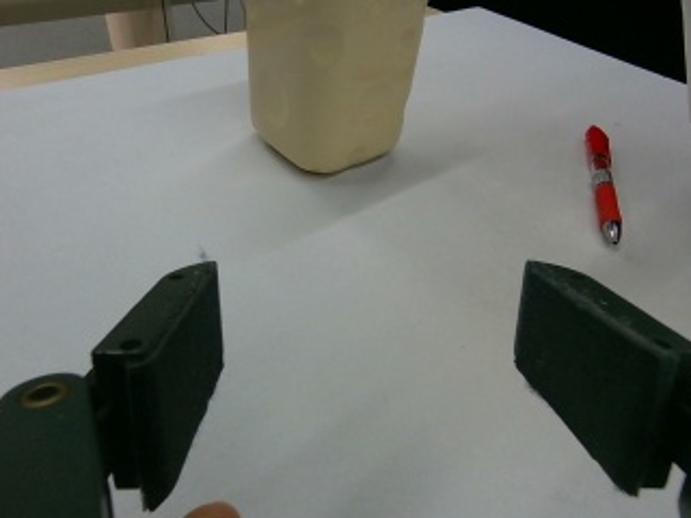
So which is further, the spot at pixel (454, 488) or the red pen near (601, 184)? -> The red pen near (601, 184)
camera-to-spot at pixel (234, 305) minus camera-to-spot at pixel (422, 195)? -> -0.083 metres
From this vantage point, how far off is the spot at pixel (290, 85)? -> 0.261 metres
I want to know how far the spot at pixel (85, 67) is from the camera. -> 0.429 metres
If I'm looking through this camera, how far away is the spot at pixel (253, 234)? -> 0.258 metres
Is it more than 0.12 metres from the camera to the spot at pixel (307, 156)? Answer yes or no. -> Yes
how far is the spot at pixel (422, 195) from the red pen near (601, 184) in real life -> 0.122 metres
